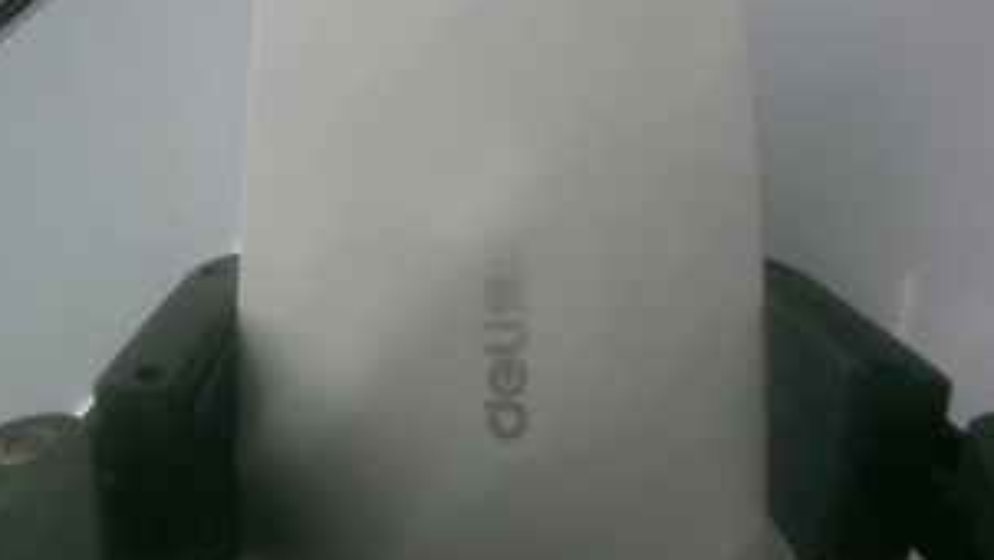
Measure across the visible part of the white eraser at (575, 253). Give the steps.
Actual size ≈ 6.3 cm
Edge pixels: (241, 253), (758, 253)
Size in the image = 758 - 241 = 517 px
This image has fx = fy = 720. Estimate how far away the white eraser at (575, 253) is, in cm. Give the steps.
Distance = focal length × actual size / size in the image = 720 × 6.3 / 517 = 8.8 cm
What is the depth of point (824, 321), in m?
0.079
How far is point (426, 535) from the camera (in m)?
0.083
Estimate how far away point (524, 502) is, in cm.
8.3
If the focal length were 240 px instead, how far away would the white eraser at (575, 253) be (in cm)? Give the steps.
Distance = focal length × actual size / size in the image = 240 × 6.3 / 517 = 2.9 cm
